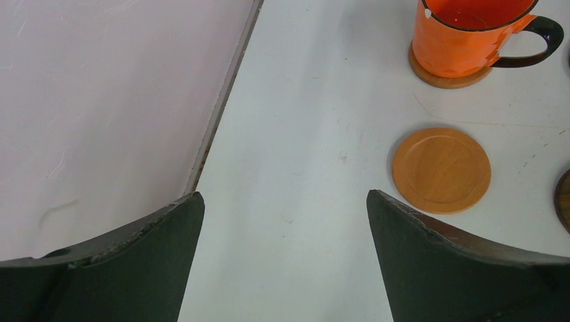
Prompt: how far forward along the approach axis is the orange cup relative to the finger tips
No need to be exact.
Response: 0.15 m

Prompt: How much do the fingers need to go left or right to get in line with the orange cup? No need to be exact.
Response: right 0.15 m

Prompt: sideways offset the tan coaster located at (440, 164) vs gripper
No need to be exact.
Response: right 0.16 m

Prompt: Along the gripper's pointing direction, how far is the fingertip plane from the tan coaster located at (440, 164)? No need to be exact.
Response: 0.10 m

